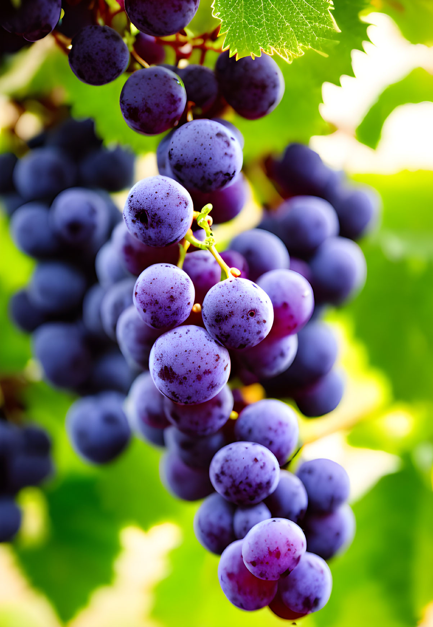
Question: I'd like the distance from the camera to the purple grape at (188,365). [cm] Round it. Return JSON.
Answer: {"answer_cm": 16}

Question: Q: distance between the point at (156,45) and the dark blue grape at (204,155)? [cm] Round it. Return JSON.
Answer: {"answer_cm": 5}

Question: Depth estimate for the dark blue grape at (204,155), please. [cm] Round it. Return JSON.
Answer: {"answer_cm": 17}

Question: dist the purple grape at (188,365) to the point at (192,489)? [cm] Round it. Return JSON.
Answer: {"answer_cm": 6}

